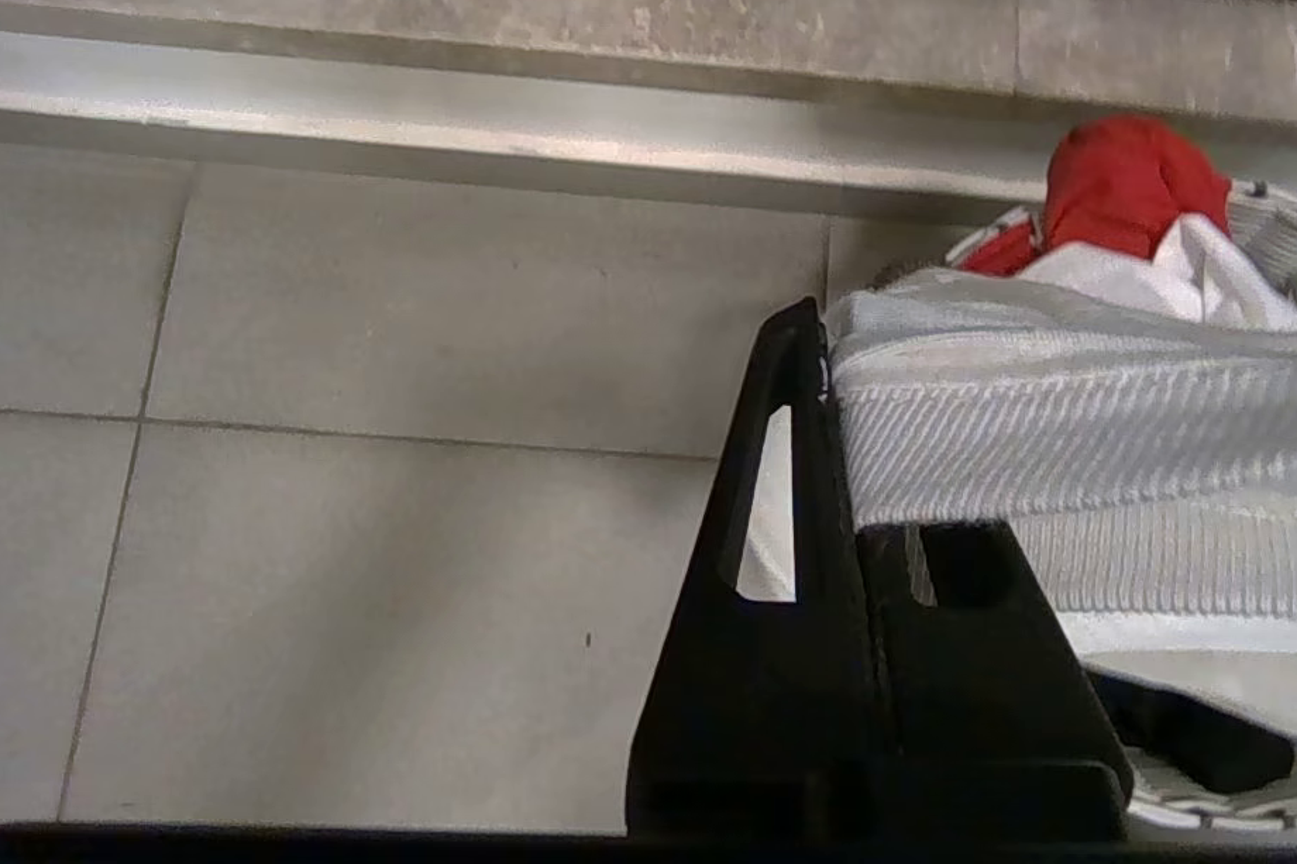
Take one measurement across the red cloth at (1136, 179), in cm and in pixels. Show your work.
Real span ≈ 8.1 cm
Endpoints: (1136, 116), (1136, 255)
Apparent span = 255 - 116 = 139 px
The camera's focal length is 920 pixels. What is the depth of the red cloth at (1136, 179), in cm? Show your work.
Distance from the camera = focal length · real span / apparent span = 920 · 8.1 / 139 = 53.6 cm
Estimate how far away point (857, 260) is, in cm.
84.5
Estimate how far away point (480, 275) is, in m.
0.831
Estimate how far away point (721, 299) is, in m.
0.832
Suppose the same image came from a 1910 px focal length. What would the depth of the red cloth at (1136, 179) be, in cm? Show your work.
Distance from the camera = focal length · real span / apparent span = 1910 · 8.1 / 139 = 111.3 cm
